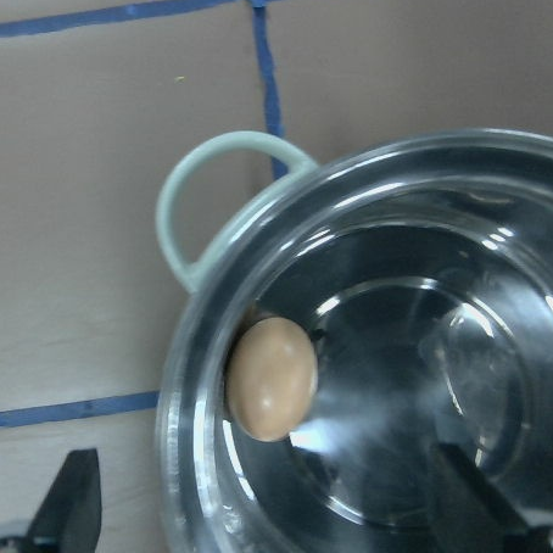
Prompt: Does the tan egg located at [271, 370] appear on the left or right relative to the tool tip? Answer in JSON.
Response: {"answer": "right"}

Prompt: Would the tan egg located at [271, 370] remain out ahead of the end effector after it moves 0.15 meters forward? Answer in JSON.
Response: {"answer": false}

